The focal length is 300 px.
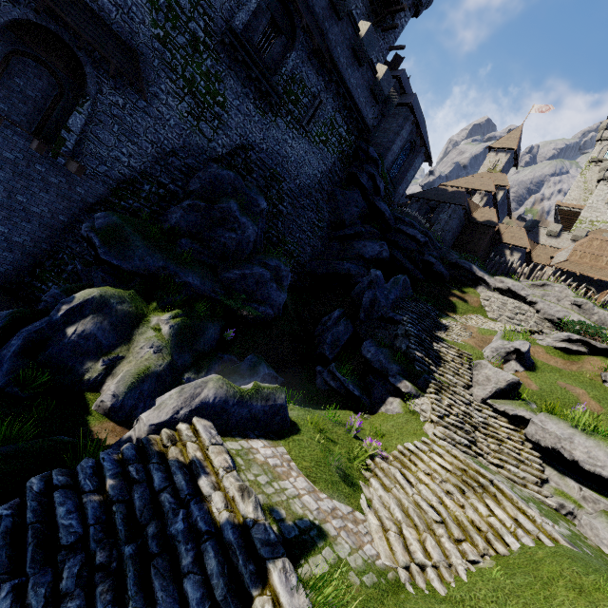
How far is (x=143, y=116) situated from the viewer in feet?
47.3

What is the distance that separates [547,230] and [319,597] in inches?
2233

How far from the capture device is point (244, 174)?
18.4 meters

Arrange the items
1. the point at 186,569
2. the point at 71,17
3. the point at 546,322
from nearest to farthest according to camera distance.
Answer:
the point at 186,569 → the point at 71,17 → the point at 546,322

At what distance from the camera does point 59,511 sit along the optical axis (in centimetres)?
456

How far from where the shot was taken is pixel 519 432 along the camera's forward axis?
38.2 ft

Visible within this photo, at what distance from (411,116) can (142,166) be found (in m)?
22.4

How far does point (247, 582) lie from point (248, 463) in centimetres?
238

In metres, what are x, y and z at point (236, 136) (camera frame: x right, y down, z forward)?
(-3.92, -9.67, 17.53)

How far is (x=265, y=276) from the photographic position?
53.3 ft

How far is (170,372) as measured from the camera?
10406 mm

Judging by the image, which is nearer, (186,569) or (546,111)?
(186,569)

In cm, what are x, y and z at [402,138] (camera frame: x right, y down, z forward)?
(854, -1440, 2641)

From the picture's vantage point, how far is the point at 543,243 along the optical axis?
1786 inches

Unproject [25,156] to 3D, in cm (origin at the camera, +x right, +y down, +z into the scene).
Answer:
(-1130, -599, 1232)

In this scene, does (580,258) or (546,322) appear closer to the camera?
(546,322)

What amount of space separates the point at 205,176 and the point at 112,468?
1374 cm

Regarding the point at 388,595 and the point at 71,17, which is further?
the point at 71,17

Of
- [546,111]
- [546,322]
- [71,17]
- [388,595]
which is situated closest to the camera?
[388,595]

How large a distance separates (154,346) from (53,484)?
5.71m

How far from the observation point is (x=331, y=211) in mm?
24047

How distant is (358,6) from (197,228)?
25518 mm

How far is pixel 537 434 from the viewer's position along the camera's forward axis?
1072cm
